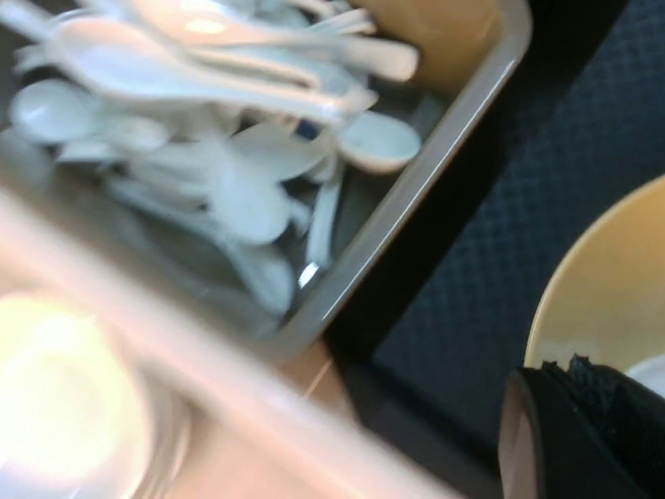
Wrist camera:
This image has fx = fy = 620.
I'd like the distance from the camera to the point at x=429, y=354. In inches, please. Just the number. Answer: 14.2
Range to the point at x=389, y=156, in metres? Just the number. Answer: 0.337
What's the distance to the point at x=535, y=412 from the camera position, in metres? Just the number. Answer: 0.101
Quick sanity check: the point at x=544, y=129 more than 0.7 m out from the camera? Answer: Nope
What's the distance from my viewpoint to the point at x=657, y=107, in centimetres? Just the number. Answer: 36.8
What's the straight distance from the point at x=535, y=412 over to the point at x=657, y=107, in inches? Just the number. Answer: 12.9
